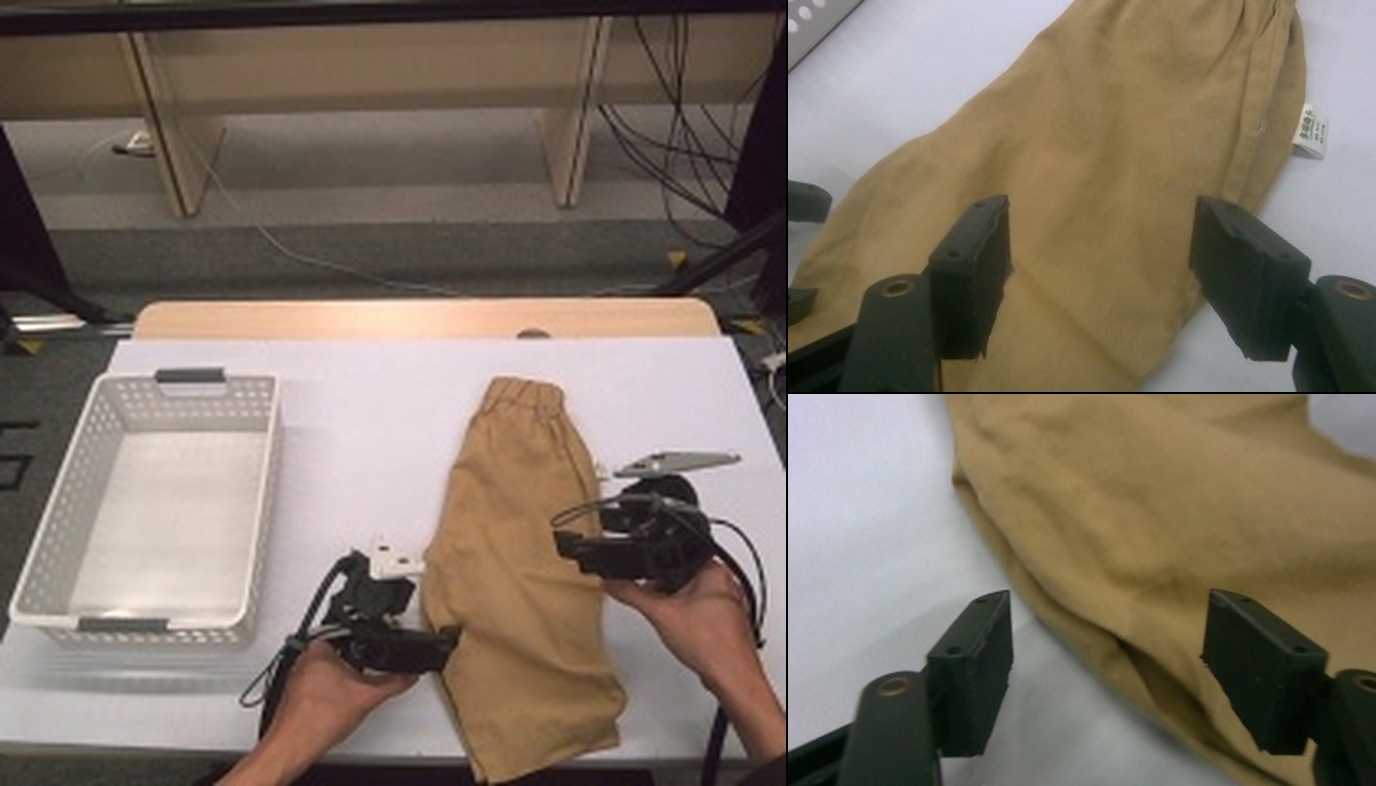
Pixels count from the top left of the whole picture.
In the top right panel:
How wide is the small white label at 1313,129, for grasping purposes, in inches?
0.6 in

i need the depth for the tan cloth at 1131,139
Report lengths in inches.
7.5 in

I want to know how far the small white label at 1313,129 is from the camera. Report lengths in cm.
18.5 cm

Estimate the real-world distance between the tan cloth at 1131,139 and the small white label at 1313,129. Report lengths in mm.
95 mm

